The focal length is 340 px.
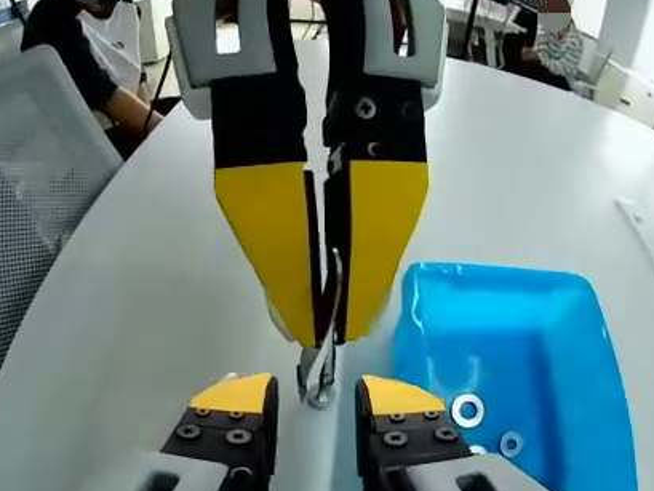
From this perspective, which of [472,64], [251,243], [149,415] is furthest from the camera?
[472,64]

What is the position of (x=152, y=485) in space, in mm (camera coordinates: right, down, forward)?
(-36, 51, 50)

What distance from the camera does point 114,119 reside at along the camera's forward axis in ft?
1.86

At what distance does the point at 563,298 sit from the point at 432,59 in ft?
0.55

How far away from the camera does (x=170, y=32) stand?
0.07m

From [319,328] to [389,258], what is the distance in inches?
0.98

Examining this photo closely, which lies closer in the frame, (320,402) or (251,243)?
(251,243)

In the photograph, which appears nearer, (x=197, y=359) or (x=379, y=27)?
(x=379, y=27)

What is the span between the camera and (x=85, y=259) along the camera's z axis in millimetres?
206

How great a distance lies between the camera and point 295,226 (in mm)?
76

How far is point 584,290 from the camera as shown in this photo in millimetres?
156

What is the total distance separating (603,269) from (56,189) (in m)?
0.50

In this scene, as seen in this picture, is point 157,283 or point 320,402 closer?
point 320,402

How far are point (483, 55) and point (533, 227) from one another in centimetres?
220.2

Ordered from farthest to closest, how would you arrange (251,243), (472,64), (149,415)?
(472,64)
(149,415)
(251,243)

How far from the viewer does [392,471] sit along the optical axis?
0.06 metres

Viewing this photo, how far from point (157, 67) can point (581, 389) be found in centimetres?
336.1

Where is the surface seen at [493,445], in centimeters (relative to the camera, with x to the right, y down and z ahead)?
(8.9, 10.9, 14.3)

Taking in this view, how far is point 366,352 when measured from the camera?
7.19 inches

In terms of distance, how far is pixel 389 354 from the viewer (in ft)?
0.60

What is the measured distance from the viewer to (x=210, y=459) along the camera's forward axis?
0.06m

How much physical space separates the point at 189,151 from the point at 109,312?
0.18 metres

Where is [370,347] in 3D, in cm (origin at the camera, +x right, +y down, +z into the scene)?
(2.5, 5.8, 18.5)
